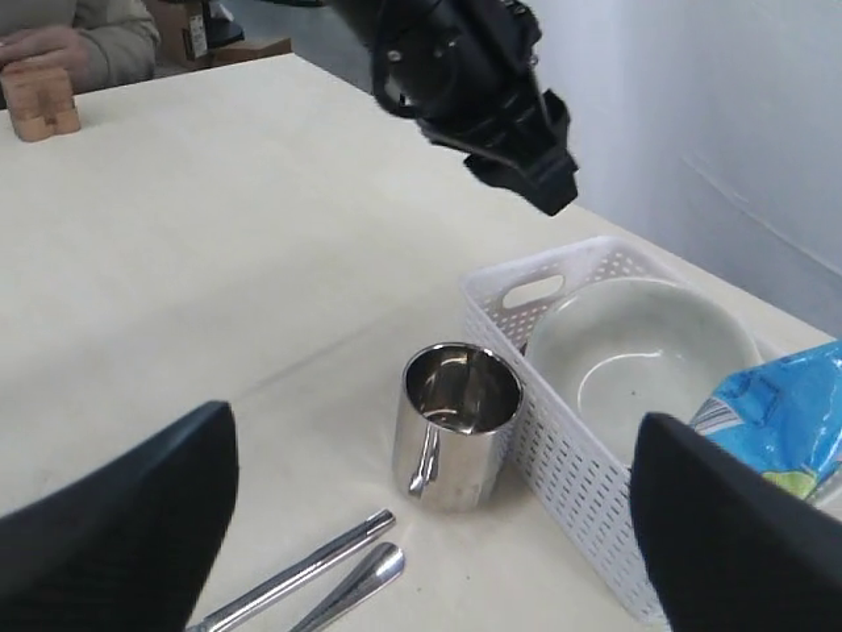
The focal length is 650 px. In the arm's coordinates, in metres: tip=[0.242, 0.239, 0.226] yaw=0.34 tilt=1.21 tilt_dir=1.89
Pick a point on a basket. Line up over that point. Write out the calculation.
Basket: at (579, 449)
Where the gripper would land: below the picture
Error right in the picture ≈ 0.096 m
Error up in the picture ≈ 0.130 m
Picture right, in the arm's axes = (cos(yaw), sin(yaw)) = (cos(0.34), sin(0.34)) = (0.943, 0.333)
Picture up, in the arm's axes = (-sin(yaw), cos(yaw)) = (-0.333, 0.943)
Move = error right × picture right + error up × picture up = 0.096 × (0.943, 0.333) + 0.130 × (-0.333, 0.943) = (0.047, 0.155) m
New position = tip + move = (0.242, 0.239) + (0.047, 0.155) = (0.289, 0.394) m
Length of the move = √(0.047² + 0.155²) = 0.162 m
Already lined up (within 0.02 m)? 0.162 ≥ 0.02, so no
